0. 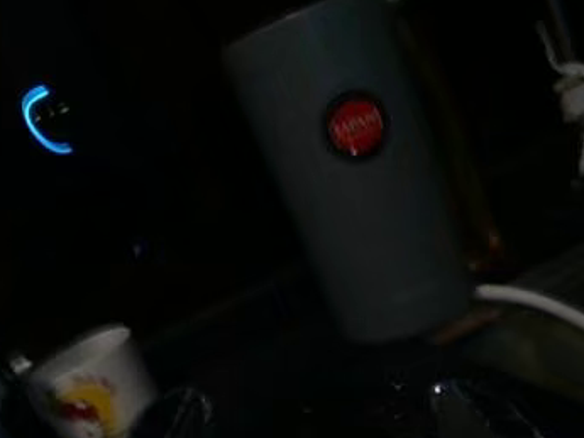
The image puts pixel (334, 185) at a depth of 483 millimetres.
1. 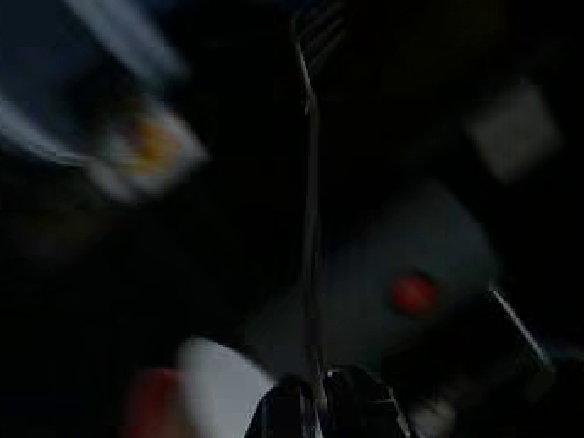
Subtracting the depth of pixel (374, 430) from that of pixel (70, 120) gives 452 millimetres.
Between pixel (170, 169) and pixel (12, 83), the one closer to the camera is pixel (12, 83).
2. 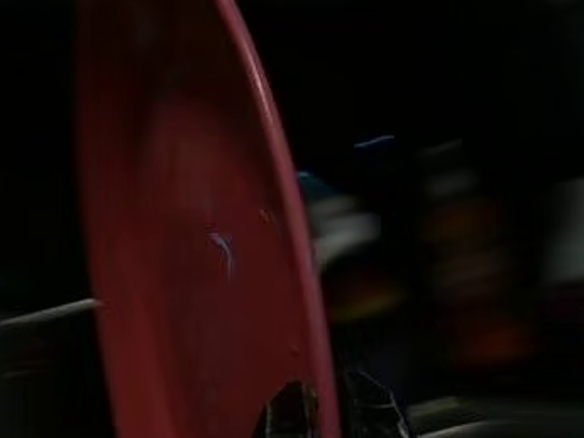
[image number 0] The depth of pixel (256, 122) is 503 millimetres.
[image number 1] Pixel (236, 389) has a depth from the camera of 329 millimetres.
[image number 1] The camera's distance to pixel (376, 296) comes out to 630 millimetres.
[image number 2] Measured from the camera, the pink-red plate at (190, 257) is 179 millimetres away.
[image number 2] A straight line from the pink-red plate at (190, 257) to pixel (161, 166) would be 26 millimetres long.
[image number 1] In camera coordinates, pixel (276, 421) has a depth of 90 millimetres.
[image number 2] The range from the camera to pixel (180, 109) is 170 millimetres.
